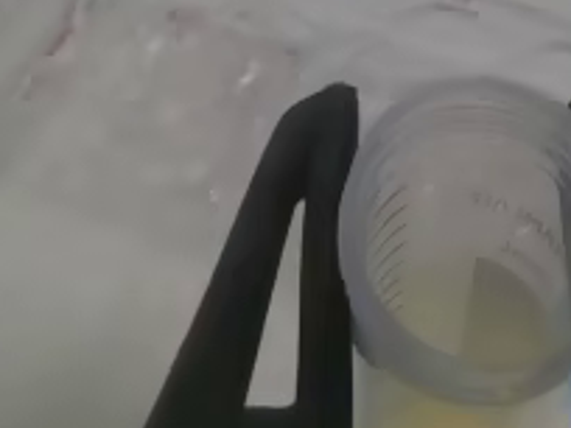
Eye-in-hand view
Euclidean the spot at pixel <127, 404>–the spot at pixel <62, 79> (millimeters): 122
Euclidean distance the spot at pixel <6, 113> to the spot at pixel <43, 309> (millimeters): 77
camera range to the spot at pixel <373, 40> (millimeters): 328
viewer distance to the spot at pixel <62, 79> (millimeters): 334
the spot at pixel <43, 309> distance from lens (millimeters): 297
